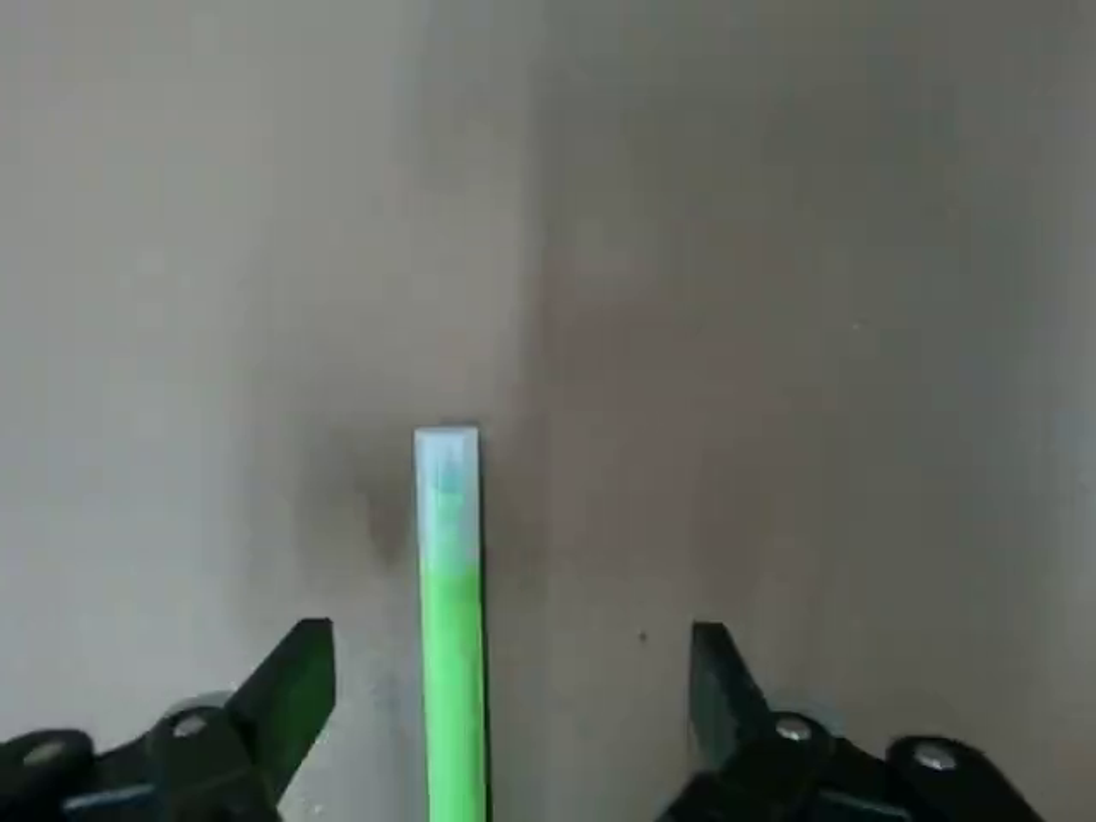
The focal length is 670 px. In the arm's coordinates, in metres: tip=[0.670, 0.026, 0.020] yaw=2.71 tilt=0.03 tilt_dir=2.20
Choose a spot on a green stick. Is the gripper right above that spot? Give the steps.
Green stick: at (447, 452)
Going straight down, the gripper lands at: (518, 605)
Offset right in the picture ~ -0.016 m
Offset up in the picture ~ 0.042 m
Picture right, in the arm's axes = (cos(yaw), sin(yaw)) = (cos(2.71), sin(2.71)) = (-0.908, 0.418)
Picture up, in the arm's axes = (-sin(yaw), cos(yaw)) = (-0.418, -0.908)
Move = offset right * picture right + offset up * picture up = -0.016 * (-0.908, 0.418) + 0.042 * (-0.418, -0.908) = (-0.003, -0.045) m
Goal = tip + move = (0.670, 0.026) + (-0.003, -0.045) = (0.667, -0.019) m
Distance to move = sqrt((-0.003)**2 + (-0.045)**2) = 0.045 m
Lined up (within 0.02 m)? 0.045 >= 0.02, so no
